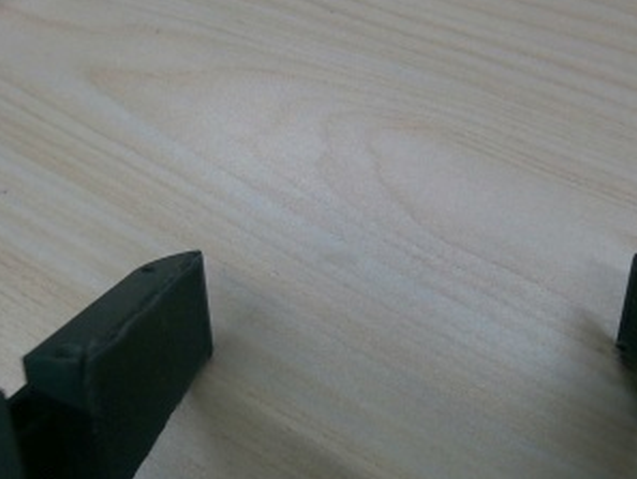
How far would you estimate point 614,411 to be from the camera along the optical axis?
3.42 inches

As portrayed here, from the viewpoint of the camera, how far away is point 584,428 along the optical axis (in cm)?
8.6

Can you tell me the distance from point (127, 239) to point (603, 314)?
0.11 meters

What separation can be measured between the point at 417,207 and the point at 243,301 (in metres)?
0.05

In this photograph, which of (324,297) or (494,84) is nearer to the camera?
(324,297)

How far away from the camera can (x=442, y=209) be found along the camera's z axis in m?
0.11

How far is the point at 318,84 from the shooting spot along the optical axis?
0.14 m

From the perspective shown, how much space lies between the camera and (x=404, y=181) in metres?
0.12

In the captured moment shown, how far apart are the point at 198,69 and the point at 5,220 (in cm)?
6.5

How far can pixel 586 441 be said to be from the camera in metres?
0.09

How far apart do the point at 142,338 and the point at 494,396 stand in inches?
2.63

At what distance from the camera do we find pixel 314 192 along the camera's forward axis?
0.391ft

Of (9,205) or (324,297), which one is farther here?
(9,205)

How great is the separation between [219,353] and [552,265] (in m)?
0.08

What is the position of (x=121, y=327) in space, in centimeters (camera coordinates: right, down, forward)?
(-2.6, 1.2, 6.5)

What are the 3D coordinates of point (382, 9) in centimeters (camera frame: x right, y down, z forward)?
(2.1, -7.5, 15.1)

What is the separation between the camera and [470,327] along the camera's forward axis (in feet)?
0.32

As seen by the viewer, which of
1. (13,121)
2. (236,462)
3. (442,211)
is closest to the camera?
(236,462)

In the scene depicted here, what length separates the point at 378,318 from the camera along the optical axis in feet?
0.33

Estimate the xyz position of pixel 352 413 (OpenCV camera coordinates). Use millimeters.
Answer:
(7, 35, 93)

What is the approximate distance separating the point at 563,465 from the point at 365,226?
65 millimetres

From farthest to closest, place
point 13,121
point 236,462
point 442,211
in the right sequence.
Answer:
point 13,121 → point 442,211 → point 236,462
